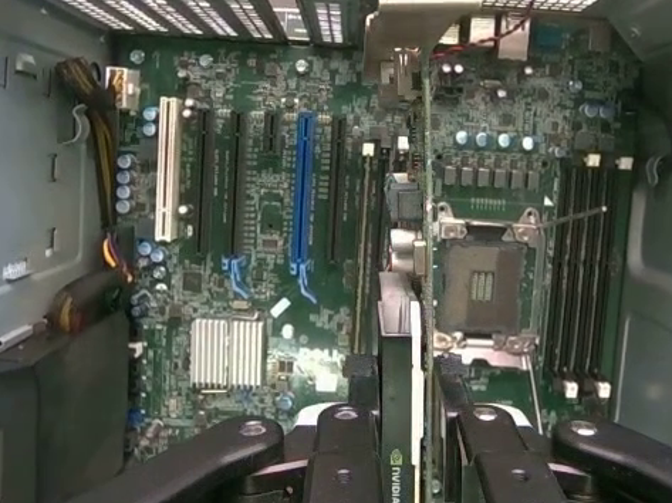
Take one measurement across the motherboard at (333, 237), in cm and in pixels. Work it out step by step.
Actual size ≈ 30.7 cm
Edge pixels: (133, 248), (626, 221)
Size in pixels = √((626 − 133)² + (248 − 221)²) = 494 px
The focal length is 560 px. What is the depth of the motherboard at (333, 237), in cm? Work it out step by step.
Depth = focal length × actual size / size in pixels = 560 × 30.7 / 494 = 34.8 cm
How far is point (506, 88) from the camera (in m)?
0.346
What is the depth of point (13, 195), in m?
0.253
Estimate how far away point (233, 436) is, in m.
0.097
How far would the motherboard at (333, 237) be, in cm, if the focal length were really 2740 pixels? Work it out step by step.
Depth = focal length × actual size / size in pixels = 2740 × 30.7 / 494 = 170.3 cm
